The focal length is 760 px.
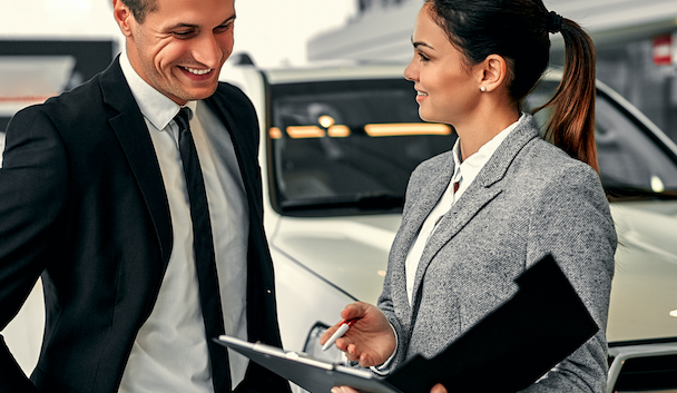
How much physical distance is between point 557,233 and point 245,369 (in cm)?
65

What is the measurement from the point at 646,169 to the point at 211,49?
2296 millimetres

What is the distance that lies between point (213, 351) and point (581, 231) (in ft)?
2.01

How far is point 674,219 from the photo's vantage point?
2.35m

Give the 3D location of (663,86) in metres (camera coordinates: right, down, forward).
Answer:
(4.68, -1.59, 10.97)

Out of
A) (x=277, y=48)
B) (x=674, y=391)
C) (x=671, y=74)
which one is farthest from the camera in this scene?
(x=277, y=48)

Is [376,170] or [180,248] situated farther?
[376,170]

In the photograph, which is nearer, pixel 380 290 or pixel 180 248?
pixel 180 248

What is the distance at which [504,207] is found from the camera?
109 centimetres

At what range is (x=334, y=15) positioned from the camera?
16.3m

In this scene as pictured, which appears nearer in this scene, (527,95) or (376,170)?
(527,95)

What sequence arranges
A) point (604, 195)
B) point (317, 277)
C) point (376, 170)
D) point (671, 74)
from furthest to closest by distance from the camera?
point (671, 74) > point (376, 170) > point (317, 277) > point (604, 195)

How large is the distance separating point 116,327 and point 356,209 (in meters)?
1.51

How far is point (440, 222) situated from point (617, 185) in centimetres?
178

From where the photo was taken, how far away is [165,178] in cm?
126

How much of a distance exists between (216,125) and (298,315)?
26.2 inches

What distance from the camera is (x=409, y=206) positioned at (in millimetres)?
1417

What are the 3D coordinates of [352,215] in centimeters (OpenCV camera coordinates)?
(5, 6, 254)

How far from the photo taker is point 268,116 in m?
2.77

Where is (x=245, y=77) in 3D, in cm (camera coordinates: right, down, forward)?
(-36, -46, 296)

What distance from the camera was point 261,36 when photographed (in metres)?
17.4

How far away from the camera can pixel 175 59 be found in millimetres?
1165

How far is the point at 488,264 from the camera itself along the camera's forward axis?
1.07 m
